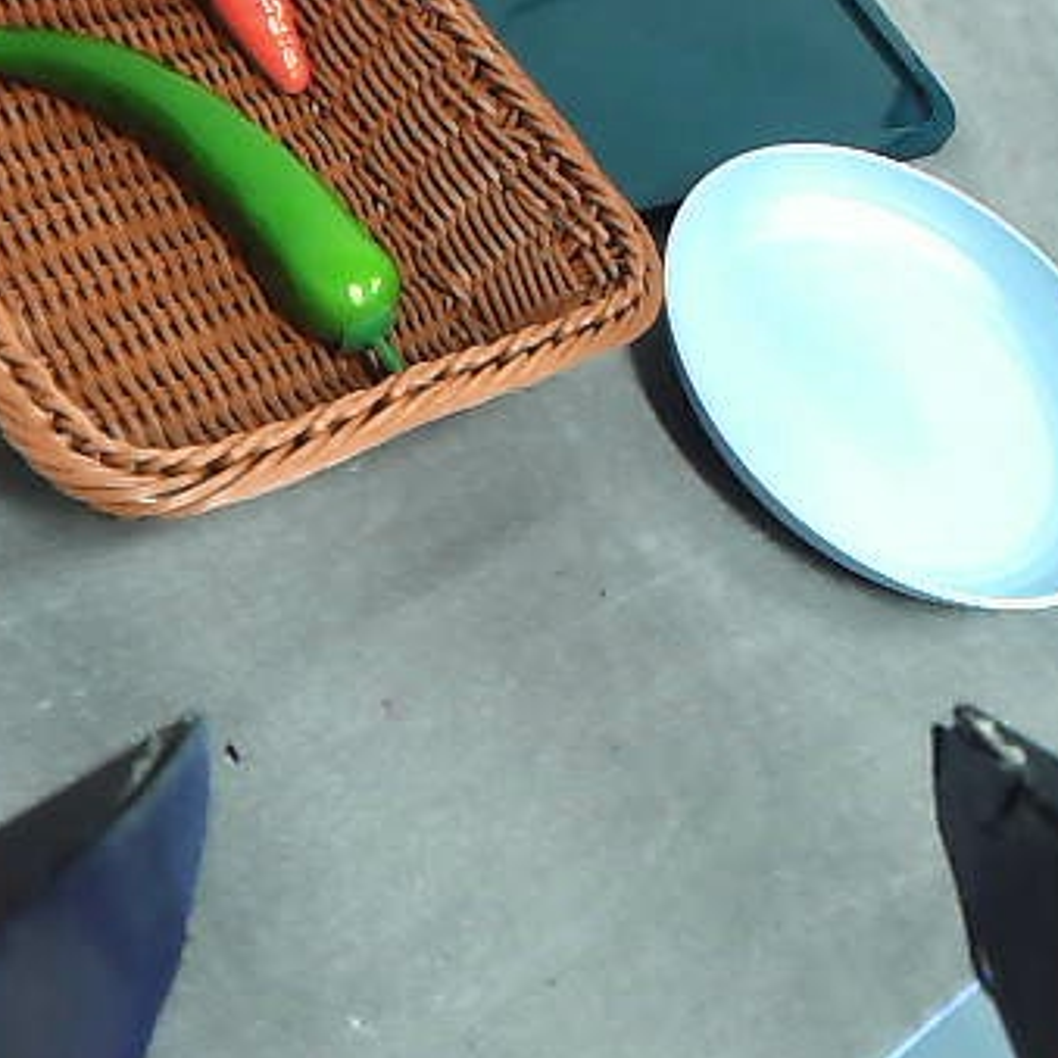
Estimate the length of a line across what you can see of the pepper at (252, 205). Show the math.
Physical size: about 14.3 cm
Edges: (0, 28), (398, 308)
Size in pixels = sqrt((398 - 0)^2 + (308 - 28)^2) = 487 px
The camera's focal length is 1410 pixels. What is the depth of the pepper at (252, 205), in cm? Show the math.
Depth = focal length * physical size / size in pixels = 1410 * 14.3 / 487 = 41.4 cm
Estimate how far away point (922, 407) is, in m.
0.525
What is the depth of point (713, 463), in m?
0.471
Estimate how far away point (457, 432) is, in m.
0.436
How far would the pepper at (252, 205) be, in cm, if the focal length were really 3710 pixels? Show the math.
Depth = focal length * physical size / size in pixels = 3710 * 14.3 / 487 = 108.9 cm
